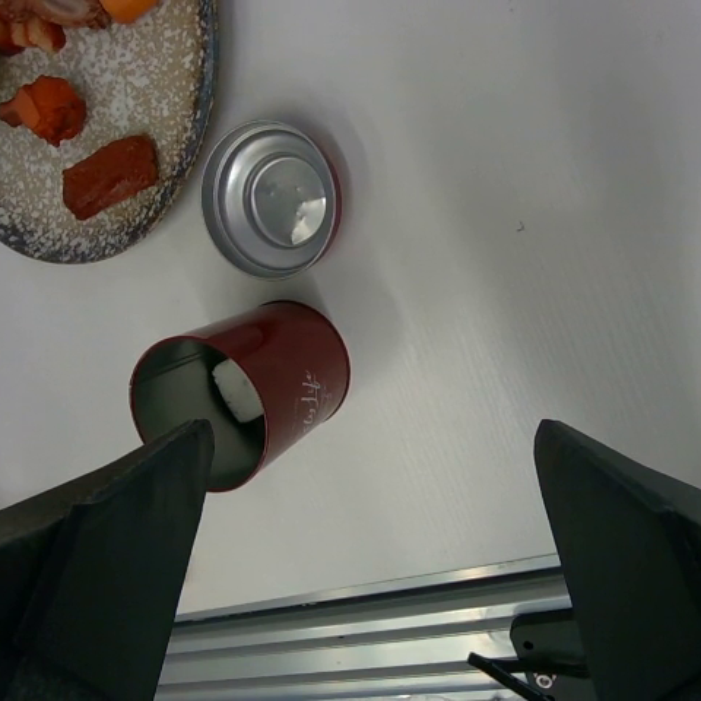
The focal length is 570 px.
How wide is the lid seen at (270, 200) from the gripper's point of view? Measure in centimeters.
8 cm
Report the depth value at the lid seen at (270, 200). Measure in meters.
0.35 m
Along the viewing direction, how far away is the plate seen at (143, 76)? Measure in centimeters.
35 cm
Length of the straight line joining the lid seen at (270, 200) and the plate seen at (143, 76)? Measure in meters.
0.11 m
